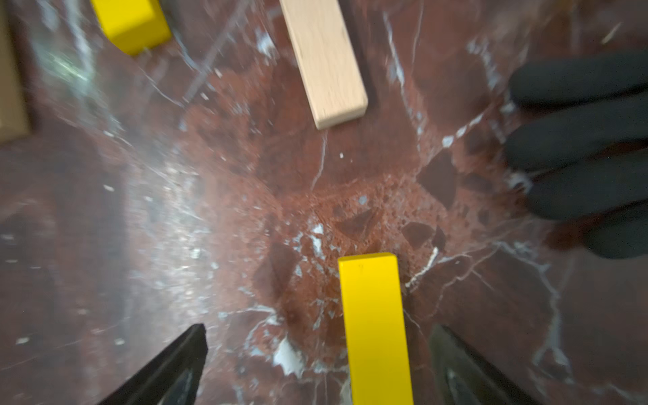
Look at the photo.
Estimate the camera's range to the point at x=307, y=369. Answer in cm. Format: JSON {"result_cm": 13.0}
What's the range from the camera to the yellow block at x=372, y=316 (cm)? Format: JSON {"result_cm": 11.5}
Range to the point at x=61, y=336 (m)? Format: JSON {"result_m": 0.134}
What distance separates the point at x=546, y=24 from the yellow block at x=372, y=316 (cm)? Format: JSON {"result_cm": 18.7}
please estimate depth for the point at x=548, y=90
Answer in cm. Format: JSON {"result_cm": 11.2}
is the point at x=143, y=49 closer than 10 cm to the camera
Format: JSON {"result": false}
